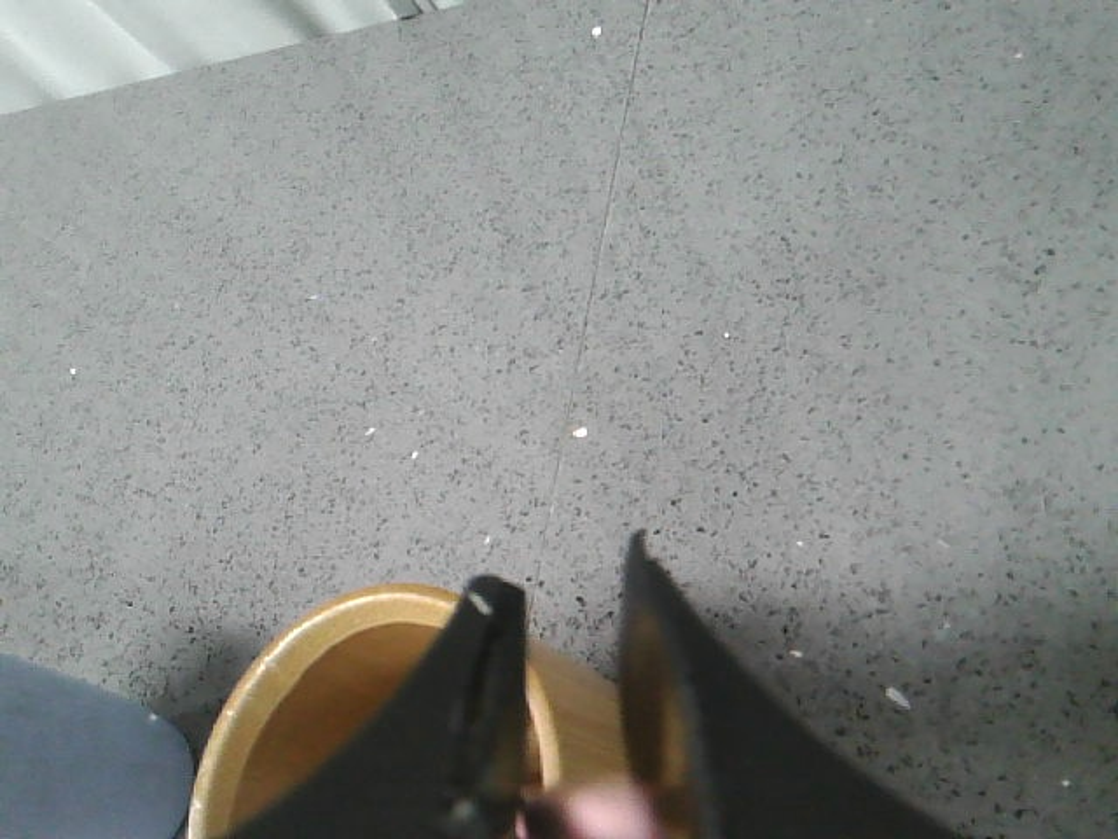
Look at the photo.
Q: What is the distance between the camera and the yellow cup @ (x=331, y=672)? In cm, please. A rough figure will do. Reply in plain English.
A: Measured from the camera, the yellow cup @ (x=331, y=672) is 20 centimeters away.
